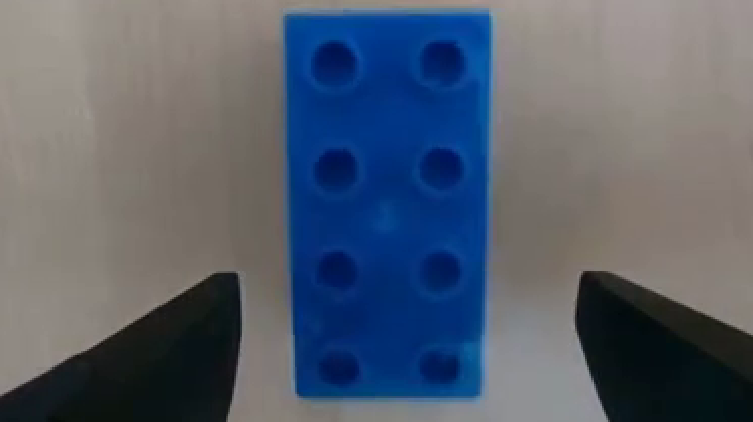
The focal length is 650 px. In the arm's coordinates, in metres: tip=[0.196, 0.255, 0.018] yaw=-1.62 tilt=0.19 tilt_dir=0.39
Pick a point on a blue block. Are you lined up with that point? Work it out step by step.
Blue block: pixel (386, 202)
Going straight down, the gripper lands at: (409, 294)
Offset right in the picture ~ -0.004 m
Offset up in the picture ~ 0.015 m
Picture right, in the arm's axes = (cos(yaw), sin(yaw)) = (cos(-1.62), sin(-1.62)) = (-0.049, -0.999)
Picture up, in the arm's axes = (-sin(yaw), cos(yaw)) = (0.999, -0.049)
Move = offset right * picture right + offset up * picture up = -0.004 * (-0.049, -0.999) + 0.015 * (0.999, -0.049) = (0.015, 0.003) m
Target = tip + move = (0.196, 0.255) + (0.015, 0.003) = (0.211, 0.258) m
Length of the move = sqrt(0.015**2 + 0.003**2) = 0.015 m
Lined up (within 0.02 m)? 0.015 < 0.02, so yes
